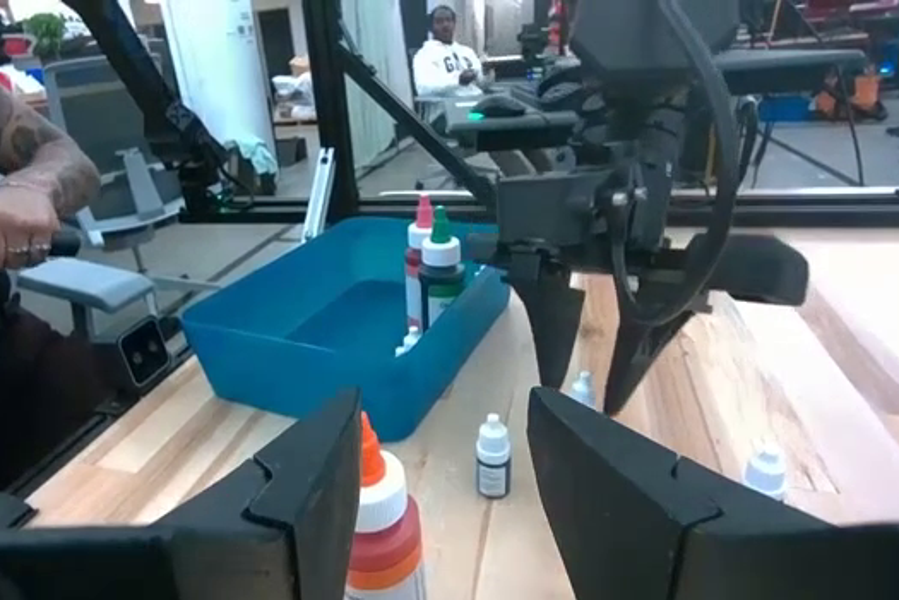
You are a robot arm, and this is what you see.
Operator: Where's the white cap at column 495, row 444 relative to the claw, left or right? Use a full sentence.
Robot: To bring the tool in line with the white cap at column 495, row 444, nudge it right.
Operator: Moving forward 0.2 m along where it's aimed, does the hand stay short of the green cap at column 442, row 225? (yes/no)
Robot: Yes
Operator: Tell me whether the jaws would still fall short of the white cap at column 495, row 444 once pushed 0.23 m along their axis. (yes/no)
Robot: No
Operator: In the tool frame, what's the up-or-down component of the offset to the white cap at column 495, row 444 from the tool axis (metres)? Use a full sentence.
Robot: The up/down offset of the white cap at column 495, row 444 from the tool axis, in the gripper's frame, is 0.116 m down.
